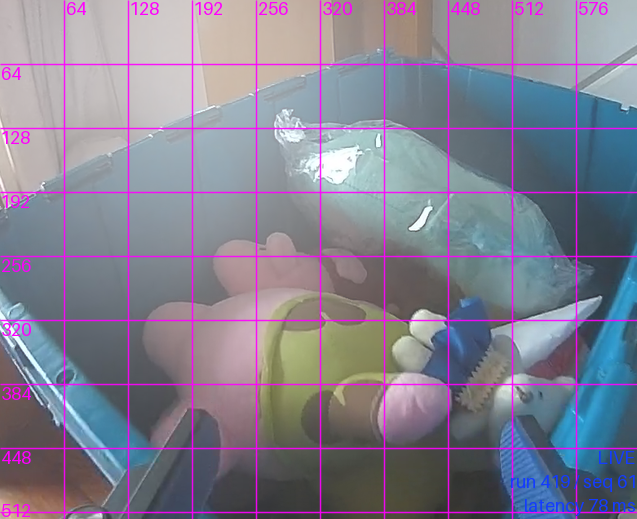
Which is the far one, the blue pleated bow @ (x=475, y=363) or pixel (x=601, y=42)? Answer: Of the blue pleated bow @ (x=475, y=363) and pixel (x=601, y=42), the one with the larger depth is pixel (x=601, y=42).
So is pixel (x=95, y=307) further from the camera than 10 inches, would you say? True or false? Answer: true
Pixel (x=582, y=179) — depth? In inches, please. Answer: Measured from the camera, pixel (x=582, y=179) is 20.9 inches away.
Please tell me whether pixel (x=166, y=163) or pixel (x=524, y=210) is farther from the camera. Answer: Of pixel (x=166, y=163) and pixel (x=524, y=210), the more distant from the viewpoint is pixel (x=166, y=163).
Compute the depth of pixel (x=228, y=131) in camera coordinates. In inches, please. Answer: The scene depth at pixel (x=228, y=131) is 18.0 inches.
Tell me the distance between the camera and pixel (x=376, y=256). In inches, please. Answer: In camera coordinates, pixel (x=376, y=256) has a depth of 18.0 inches.
